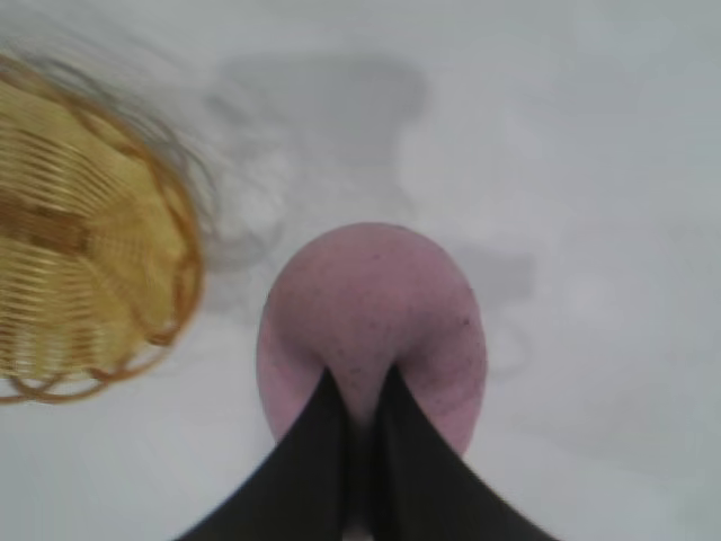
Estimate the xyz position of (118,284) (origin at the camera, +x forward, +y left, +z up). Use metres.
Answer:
(0.243, 0.103, -0.011)

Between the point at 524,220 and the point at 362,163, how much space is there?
0.08m

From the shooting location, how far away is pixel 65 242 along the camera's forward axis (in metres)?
0.23

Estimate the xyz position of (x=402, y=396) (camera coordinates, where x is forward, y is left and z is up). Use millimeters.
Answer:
(105, -7, -25)

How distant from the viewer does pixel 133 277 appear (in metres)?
0.24

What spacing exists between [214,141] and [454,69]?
0.11 m

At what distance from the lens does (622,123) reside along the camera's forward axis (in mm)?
260

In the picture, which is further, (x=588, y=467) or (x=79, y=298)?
(x=588, y=467)

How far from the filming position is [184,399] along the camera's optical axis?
0.27 metres

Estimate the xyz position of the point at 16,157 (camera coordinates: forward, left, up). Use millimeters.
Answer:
(222, 132, 38)

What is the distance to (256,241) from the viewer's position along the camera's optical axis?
26.0 centimetres

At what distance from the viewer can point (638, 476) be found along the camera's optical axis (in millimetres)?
292

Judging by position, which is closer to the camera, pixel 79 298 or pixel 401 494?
pixel 401 494

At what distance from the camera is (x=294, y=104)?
25.0 cm

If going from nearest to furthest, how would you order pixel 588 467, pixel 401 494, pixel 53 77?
pixel 401 494 < pixel 53 77 < pixel 588 467

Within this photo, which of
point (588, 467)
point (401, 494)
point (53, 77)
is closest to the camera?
point (401, 494)

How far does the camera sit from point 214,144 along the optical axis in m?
0.25

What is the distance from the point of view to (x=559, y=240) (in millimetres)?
268

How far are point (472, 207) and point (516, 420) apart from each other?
0.11 meters

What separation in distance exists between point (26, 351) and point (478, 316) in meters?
0.19

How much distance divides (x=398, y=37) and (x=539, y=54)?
6.2 cm

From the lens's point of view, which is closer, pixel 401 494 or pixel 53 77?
pixel 401 494

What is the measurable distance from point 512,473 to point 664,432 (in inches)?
3.07
